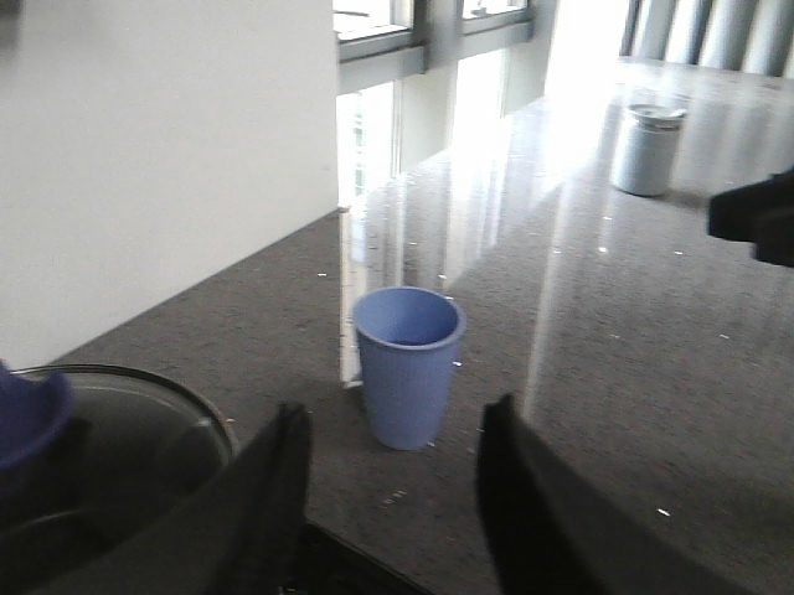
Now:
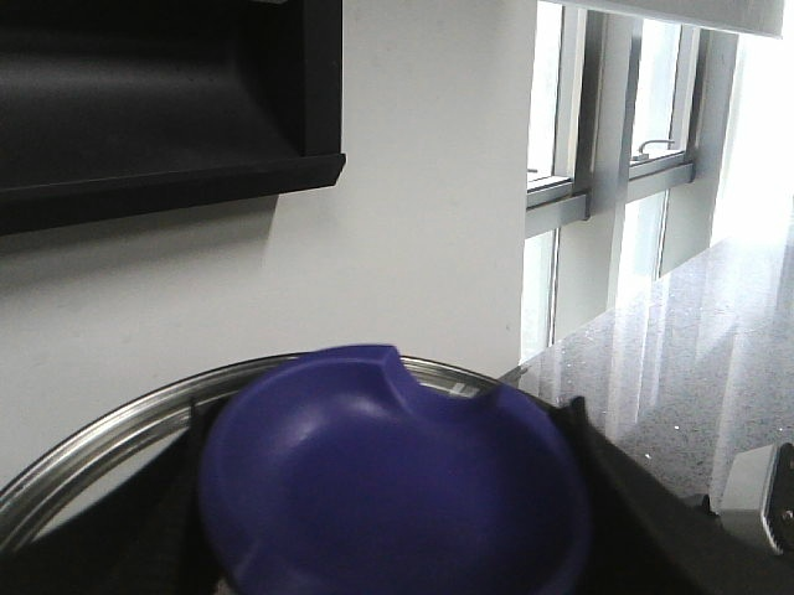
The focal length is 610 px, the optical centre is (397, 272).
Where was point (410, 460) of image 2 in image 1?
out of view
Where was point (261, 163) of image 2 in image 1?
out of view
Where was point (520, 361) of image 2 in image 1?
[340, 201]
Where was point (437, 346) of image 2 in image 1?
[245, 186]
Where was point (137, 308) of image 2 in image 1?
out of view
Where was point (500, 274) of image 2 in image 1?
[313, 112]
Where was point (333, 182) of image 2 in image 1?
out of view
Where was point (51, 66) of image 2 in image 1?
out of view
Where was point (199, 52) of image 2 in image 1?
out of view
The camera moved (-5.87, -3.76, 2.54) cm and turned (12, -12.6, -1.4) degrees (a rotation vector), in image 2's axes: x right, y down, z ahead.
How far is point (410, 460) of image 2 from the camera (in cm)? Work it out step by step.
Same point in image 1: out of view, so can't triangulate
Depth by eye: about 9.8 cm
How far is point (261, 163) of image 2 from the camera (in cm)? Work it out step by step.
Same point in image 1: out of view, so can't triangulate
Depth by eye: about 39.1 cm
